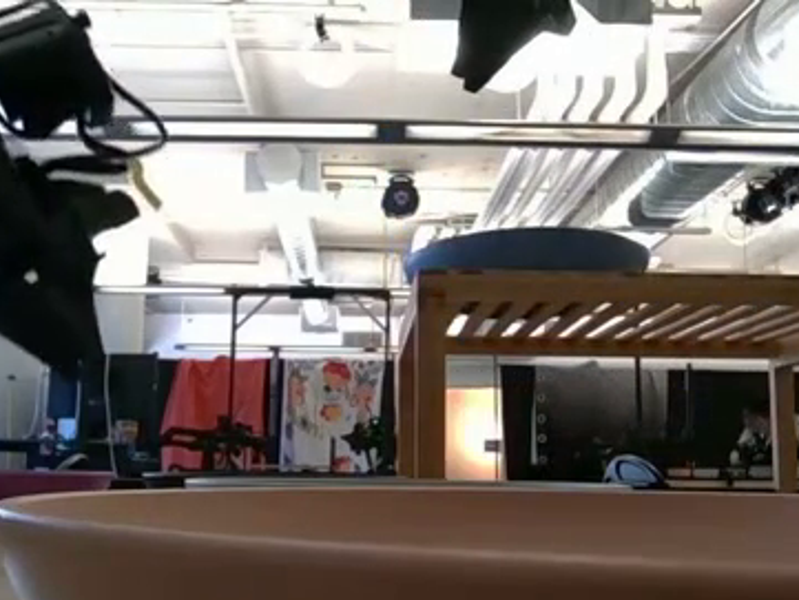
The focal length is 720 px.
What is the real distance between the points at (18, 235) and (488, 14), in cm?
34.6
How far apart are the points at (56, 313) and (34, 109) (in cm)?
13.0
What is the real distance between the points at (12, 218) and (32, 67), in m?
0.10
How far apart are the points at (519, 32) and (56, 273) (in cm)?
36.8
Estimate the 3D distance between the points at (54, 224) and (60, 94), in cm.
10.9
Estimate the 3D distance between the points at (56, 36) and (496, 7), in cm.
29.0
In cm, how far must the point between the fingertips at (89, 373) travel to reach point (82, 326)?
3.8
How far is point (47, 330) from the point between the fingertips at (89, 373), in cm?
4.0
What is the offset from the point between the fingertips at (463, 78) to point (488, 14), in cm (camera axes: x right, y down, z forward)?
1.2, -2.9, -3.5
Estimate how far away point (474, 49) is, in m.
0.51
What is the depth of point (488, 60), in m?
0.54
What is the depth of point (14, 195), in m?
0.46
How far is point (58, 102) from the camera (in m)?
0.47
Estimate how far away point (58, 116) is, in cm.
47.4
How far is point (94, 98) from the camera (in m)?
0.48
